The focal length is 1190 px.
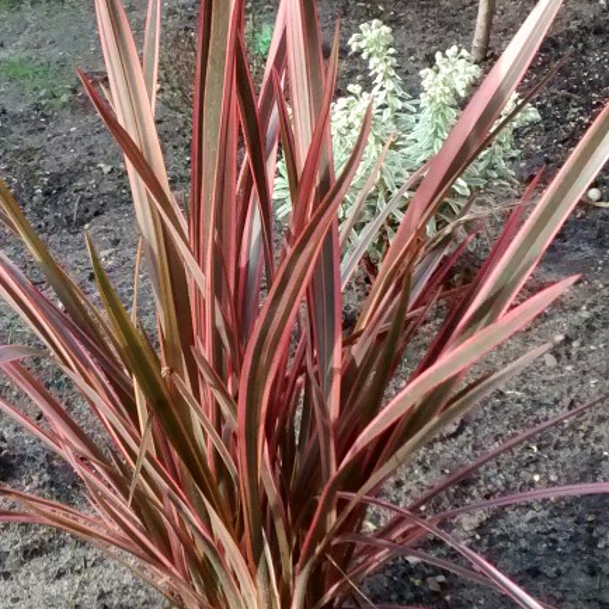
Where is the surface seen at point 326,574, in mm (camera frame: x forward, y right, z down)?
(1681, 30, 377)

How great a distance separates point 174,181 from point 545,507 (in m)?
1.74

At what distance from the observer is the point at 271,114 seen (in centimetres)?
163

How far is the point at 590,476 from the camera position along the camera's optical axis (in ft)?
7.68

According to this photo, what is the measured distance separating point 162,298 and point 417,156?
5.08 ft

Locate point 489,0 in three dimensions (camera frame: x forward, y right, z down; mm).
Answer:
(4073, 635, -1046)

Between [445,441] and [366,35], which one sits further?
[366,35]

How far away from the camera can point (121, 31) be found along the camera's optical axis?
147 centimetres

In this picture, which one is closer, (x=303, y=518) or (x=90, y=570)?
(x=303, y=518)

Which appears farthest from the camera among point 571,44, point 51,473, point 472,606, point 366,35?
point 571,44

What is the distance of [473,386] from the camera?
1407 mm

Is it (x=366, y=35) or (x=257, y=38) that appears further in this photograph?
(x=257, y=38)

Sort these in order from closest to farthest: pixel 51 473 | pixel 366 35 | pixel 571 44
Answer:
pixel 51 473 < pixel 366 35 < pixel 571 44

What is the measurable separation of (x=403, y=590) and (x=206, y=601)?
0.47 m

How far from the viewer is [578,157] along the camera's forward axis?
1.36m

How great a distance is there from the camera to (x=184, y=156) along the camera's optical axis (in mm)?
3801

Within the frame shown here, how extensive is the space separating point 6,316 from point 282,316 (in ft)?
5.90

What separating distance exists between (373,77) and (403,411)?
10.3 ft

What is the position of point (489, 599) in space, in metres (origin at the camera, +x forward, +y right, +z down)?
(2.02, 0.31, 0.49)

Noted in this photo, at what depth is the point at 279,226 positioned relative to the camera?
3175mm

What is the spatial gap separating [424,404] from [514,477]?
3.13 ft

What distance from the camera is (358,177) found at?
281 centimetres

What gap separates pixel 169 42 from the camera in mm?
4251
